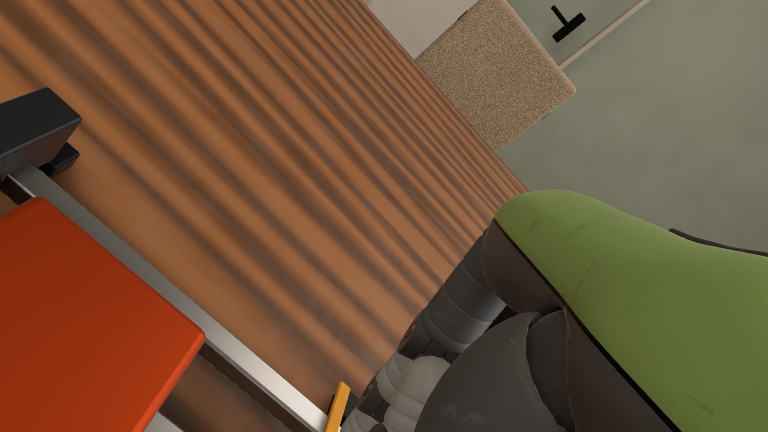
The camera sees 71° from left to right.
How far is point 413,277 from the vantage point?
21.82 inches

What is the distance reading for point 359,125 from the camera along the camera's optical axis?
68.0 cm

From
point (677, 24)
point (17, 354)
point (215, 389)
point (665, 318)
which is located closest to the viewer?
point (665, 318)

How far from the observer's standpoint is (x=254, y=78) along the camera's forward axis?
546 mm

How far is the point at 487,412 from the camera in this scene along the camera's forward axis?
0.09 meters

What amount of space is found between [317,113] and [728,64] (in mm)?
3087

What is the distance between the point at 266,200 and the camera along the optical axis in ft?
1.45

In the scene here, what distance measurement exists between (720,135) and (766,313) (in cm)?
359.9

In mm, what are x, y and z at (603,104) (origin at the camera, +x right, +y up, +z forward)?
(1270, 645, 3114)

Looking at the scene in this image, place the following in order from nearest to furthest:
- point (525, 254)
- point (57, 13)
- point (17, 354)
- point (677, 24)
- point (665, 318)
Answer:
point (665, 318)
point (525, 254)
point (17, 354)
point (57, 13)
point (677, 24)

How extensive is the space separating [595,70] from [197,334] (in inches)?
126.08

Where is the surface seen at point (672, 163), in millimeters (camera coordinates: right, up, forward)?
(1719, 313, 3207)

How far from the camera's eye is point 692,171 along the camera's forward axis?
320.9cm

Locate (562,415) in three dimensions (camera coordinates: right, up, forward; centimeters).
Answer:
(2.7, -3.0, 8.2)

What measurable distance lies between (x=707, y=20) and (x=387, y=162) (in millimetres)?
2901

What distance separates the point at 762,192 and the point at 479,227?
3.20 m

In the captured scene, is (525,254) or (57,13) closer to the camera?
(525,254)

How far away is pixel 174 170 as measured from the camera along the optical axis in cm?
38.1

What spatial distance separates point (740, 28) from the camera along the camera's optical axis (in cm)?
282.0

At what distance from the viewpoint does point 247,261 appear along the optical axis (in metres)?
0.38

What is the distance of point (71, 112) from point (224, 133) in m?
0.19

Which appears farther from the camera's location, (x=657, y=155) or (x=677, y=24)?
(x=657, y=155)

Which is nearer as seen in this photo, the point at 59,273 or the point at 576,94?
the point at 59,273
